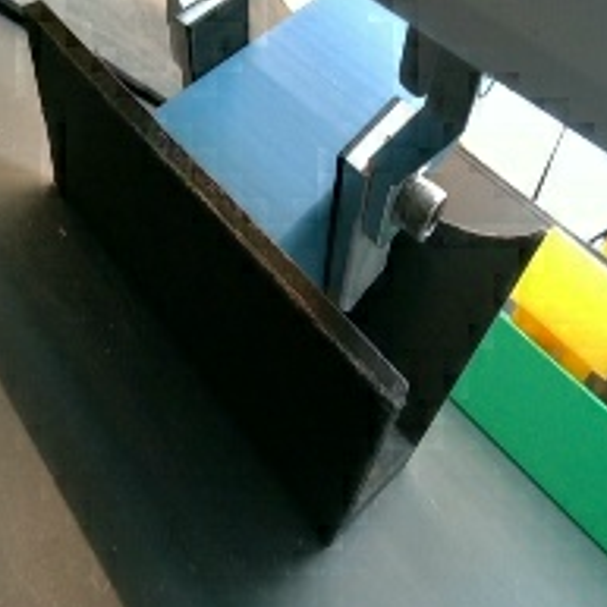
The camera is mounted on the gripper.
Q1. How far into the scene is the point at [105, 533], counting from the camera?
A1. 73 mm.

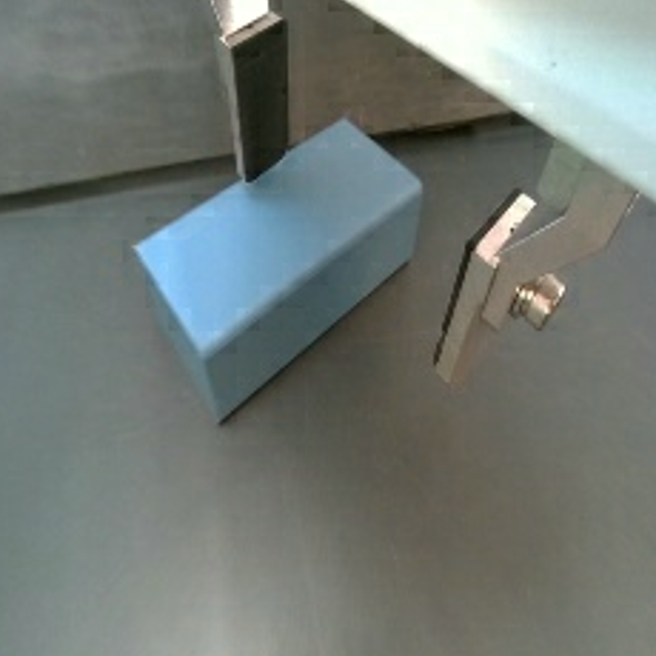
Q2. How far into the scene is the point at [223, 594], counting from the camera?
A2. 129 mm.

